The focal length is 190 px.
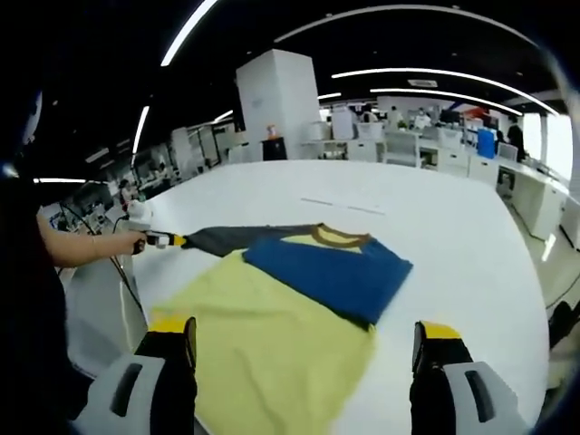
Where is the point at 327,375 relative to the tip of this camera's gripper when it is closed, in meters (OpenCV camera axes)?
(0.019, 0.109, 0.048)

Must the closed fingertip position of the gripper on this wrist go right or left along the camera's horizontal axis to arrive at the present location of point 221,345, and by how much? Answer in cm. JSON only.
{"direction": "left", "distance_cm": 12.5}

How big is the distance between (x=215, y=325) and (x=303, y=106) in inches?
133.37

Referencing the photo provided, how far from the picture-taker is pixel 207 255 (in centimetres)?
43.5

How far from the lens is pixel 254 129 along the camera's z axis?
9.694 feet

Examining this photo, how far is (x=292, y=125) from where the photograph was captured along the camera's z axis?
2.70 metres

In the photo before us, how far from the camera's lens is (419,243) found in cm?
35.2

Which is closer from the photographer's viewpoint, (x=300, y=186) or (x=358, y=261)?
(x=358, y=261)

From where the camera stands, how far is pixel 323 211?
54.2 cm

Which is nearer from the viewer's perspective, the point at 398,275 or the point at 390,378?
the point at 390,378

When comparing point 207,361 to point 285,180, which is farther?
point 285,180

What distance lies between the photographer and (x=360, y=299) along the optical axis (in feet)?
0.85

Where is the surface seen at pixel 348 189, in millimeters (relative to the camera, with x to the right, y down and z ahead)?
(169, -154, 662)

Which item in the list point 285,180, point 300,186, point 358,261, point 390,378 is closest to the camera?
point 390,378

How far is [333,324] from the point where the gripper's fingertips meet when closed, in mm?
135

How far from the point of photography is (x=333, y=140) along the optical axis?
2.39 metres

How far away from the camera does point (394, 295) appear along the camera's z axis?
0.26m

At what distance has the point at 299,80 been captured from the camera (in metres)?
2.52

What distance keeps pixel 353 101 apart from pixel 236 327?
22.102 feet

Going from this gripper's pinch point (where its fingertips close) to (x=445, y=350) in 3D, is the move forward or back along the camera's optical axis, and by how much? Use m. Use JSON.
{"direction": "back", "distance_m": 0.069}

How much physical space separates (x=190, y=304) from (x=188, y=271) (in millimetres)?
113

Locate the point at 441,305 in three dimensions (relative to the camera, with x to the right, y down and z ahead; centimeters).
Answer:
(21.1, 11.0, 21.7)

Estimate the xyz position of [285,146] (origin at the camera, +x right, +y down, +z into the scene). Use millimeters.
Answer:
(-238, -1351, 2775)

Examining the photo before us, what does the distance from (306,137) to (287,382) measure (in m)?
3.29

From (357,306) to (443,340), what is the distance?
0.612 feet

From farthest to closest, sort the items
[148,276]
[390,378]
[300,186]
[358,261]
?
[300,186], [148,276], [358,261], [390,378]

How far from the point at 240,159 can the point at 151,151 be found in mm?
4027
